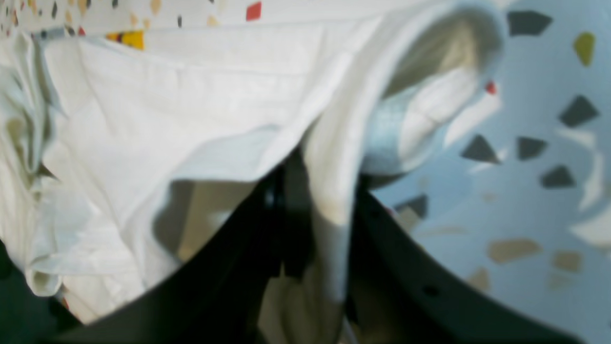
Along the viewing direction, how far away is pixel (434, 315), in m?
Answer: roughly 0.048 m
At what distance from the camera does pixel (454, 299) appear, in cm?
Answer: roughly 5.3 cm
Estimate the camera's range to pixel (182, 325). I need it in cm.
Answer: roughly 4.8 cm
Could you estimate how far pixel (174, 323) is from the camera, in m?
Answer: roughly 0.049 m
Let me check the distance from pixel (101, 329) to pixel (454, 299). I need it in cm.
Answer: roughly 6.2 cm
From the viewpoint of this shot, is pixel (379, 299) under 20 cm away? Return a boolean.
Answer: true
